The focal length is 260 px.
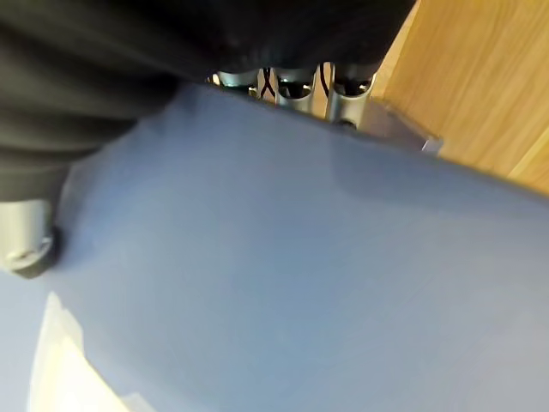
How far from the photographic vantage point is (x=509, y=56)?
14.52 inches

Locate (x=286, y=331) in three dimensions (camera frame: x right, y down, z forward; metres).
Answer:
(0.006, 0.035, 0.078)

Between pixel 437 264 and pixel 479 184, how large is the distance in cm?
2.3

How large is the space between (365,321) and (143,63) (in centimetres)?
8.4

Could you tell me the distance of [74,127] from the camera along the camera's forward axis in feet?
0.210

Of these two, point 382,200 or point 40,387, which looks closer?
point 382,200

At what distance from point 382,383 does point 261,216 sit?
63 mm

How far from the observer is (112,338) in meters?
0.100

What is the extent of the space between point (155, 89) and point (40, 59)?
24mm

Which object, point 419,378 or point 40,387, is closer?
point 419,378

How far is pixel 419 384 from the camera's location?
84 millimetres

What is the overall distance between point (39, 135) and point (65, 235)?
0.048 meters

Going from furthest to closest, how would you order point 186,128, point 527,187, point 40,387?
point 40,387
point 186,128
point 527,187

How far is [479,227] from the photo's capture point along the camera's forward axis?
0.065 m

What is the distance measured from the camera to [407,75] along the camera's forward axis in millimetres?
550

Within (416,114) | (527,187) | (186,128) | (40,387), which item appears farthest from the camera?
(416,114)

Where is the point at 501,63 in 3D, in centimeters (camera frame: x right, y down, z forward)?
(35.1, -22.7, 38.2)

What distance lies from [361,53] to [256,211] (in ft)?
0.183

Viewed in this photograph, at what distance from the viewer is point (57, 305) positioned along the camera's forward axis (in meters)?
0.106

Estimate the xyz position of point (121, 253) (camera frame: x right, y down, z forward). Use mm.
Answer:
(-53, 14, 94)

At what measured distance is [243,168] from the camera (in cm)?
8.1

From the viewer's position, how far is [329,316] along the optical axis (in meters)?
0.074

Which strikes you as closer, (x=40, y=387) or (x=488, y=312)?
(x=488, y=312)
